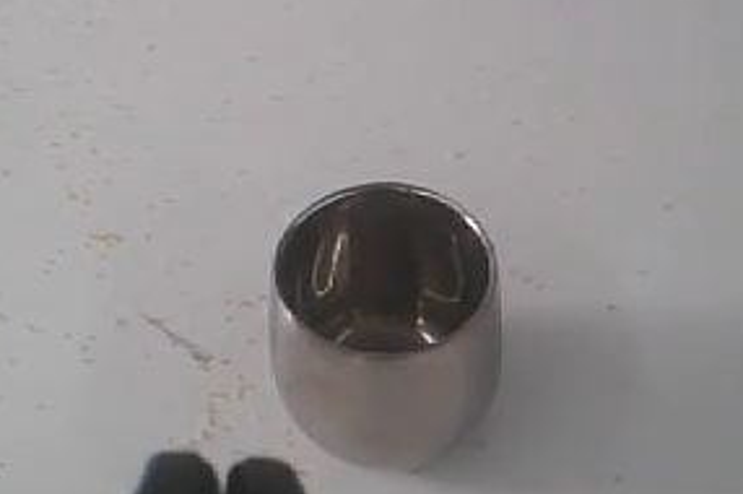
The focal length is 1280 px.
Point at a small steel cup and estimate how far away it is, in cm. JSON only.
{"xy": [385, 269], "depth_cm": 45.2}
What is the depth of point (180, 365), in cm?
47.7
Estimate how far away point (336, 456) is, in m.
0.442
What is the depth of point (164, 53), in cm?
59.5
